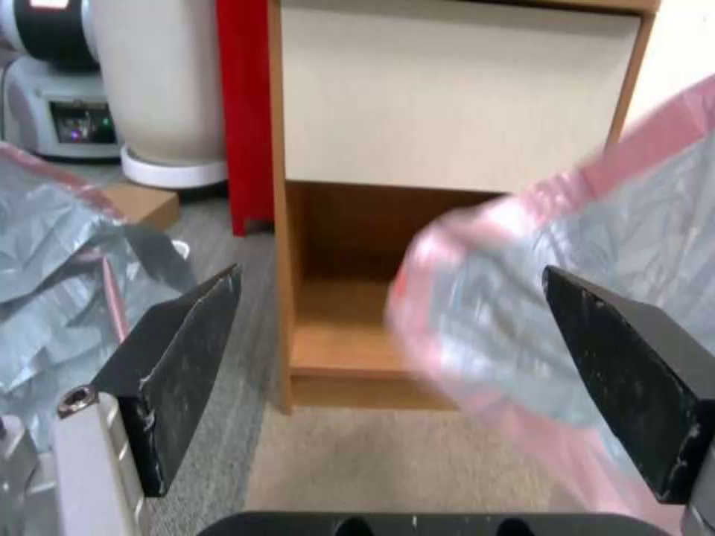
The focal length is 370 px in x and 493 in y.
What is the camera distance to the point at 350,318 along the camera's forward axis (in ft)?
2.006

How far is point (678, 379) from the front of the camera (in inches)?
2.87

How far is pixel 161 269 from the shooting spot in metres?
0.618

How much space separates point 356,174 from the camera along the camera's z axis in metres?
0.414

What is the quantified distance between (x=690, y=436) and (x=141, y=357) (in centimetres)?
11.2

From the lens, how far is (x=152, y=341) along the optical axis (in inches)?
3.24

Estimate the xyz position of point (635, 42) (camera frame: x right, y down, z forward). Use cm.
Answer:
(28.6, -17.6, 37.2)

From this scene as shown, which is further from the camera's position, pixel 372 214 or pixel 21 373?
pixel 372 214

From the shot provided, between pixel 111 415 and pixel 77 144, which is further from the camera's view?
pixel 77 144

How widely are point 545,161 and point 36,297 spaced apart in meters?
0.641

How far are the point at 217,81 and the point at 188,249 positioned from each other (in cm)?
34.6

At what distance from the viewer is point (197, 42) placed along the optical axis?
88.9cm

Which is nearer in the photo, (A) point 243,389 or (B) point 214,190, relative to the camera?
(A) point 243,389

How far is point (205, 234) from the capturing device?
3.109 feet

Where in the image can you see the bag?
(536, 298)

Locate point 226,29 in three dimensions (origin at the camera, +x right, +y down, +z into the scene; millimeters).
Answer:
(-282, -385, 776)

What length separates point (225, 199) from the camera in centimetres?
110.9

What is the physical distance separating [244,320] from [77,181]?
0.343m
